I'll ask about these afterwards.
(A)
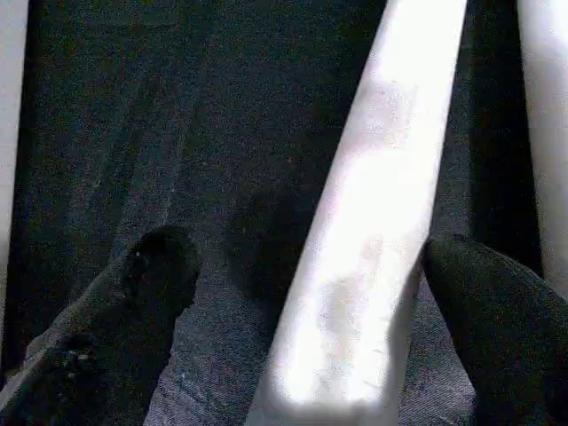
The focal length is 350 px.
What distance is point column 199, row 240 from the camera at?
Looks like 0.153 m.
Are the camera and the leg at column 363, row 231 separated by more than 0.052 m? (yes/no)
yes
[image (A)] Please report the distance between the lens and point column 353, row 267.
0.094 m.
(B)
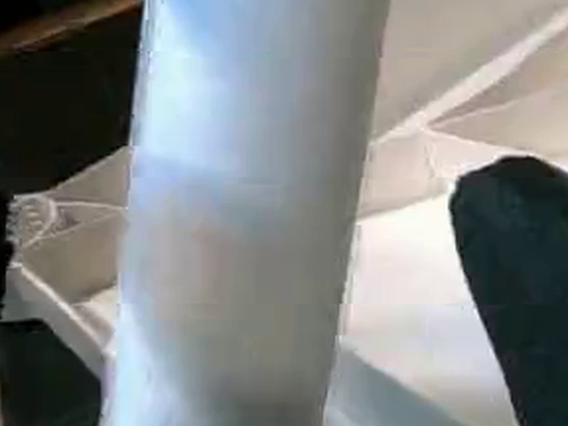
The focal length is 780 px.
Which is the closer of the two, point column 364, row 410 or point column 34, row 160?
Should be point column 364, row 410.
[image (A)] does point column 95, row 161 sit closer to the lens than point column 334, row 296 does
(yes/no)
no
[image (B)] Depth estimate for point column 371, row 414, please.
I'd say 0.242 m.
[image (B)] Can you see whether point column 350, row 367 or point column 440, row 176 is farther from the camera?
That's point column 440, row 176.
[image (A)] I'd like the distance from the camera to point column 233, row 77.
The camera is 0.178 m from point column 233, row 77.
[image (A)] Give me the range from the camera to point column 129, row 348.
Roughly 0.066 m.
